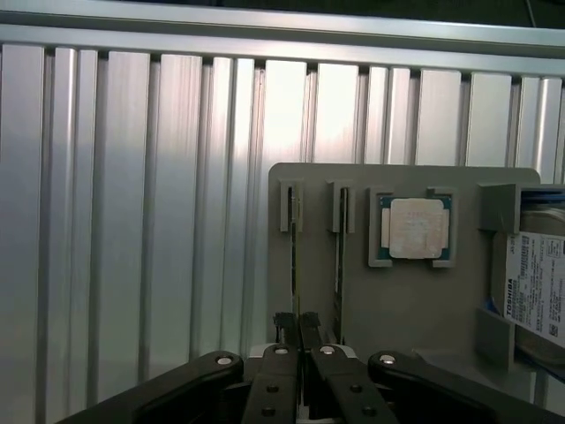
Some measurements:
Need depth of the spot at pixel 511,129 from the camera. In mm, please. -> roughly 271 mm
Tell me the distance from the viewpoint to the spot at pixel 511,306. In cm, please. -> roughly 23.1 cm
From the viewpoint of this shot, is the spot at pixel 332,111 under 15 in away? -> yes
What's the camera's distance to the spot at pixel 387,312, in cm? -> roughly 26.0 cm
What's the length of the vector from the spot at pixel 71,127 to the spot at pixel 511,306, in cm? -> roughly 34.4 cm
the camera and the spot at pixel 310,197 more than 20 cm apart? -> yes
